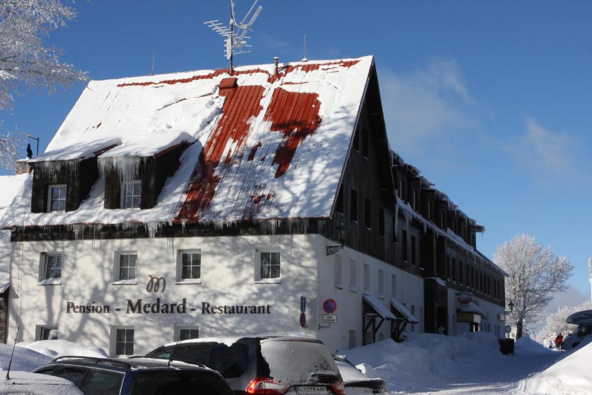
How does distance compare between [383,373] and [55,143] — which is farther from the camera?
[55,143]

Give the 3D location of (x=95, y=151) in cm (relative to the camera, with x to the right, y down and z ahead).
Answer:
(-701, -159, 2738)

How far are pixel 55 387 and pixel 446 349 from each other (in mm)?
28056

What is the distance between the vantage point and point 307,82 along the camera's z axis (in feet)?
95.8

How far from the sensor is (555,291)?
254 feet

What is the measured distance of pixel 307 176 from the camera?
24.9 metres

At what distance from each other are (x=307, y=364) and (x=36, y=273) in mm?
18653

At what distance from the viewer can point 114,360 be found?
8086 mm

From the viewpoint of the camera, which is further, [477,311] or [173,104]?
[477,311]

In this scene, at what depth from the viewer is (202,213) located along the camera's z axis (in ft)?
81.1

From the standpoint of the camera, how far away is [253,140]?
2700 cm

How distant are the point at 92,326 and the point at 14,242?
4314mm

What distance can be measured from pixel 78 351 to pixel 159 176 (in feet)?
25.8

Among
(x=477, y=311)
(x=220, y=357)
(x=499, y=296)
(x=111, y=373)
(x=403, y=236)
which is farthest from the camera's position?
(x=499, y=296)

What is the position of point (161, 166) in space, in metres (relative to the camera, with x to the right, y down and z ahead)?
(-4.55, -1.03, 26.45)

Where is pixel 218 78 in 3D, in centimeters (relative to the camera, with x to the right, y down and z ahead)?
(-310, -475, 3128)

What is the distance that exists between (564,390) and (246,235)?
10.8 metres

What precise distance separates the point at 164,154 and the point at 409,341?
41.5 feet

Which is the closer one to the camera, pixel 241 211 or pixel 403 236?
pixel 241 211

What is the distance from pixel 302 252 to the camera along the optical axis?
79.3 feet

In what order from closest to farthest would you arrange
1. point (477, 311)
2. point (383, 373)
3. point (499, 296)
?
point (383, 373) → point (477, 311) → point (499, 296)

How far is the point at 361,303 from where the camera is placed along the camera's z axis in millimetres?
28594

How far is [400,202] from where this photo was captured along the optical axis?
36406mm
